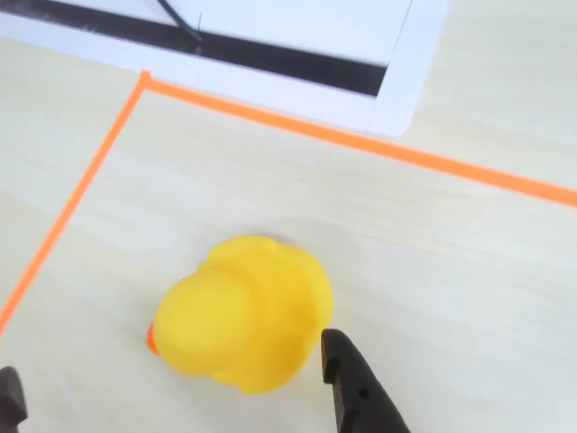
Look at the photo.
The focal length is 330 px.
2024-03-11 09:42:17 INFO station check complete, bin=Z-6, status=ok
[request] Give me the depth of pixel (330,225). [m] Return JSON.
[reply] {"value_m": 0.190}
[request] Find the difference in distance from the camera, pixel (23,58) versus pixel (222,183). [m] Return JSON.
[reply] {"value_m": 0.085}
[request] Which is farther out, pixel (48,352) or pixel (83,79)? Return JSON.
[reply] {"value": "pixel (83,79)"}
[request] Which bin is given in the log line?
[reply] Z-6
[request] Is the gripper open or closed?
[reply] It is open.
[request] 0.1 meters — is the white sheet at (380,48) closer than that to the camera? Return JSON.
[reply] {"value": false}
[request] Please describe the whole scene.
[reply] A yellow toy duck with an orange beak sits on a pale tabletop, with orange lines marked on the surface around it. A flat white item with a black stripe lies along the top of the view. Two dark gripper fingertips show at the bottom.
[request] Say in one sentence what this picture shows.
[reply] A yellow toy duck on a light table marked with orange lines, seen from above with dark gripper tips at the bottom.
